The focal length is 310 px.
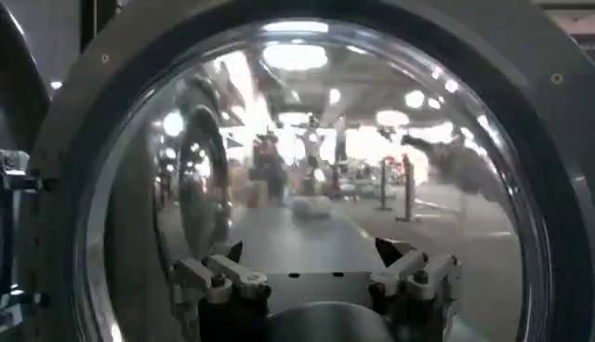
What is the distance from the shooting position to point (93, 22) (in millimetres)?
382

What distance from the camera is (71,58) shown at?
0.355 meters

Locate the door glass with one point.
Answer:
[307,139]
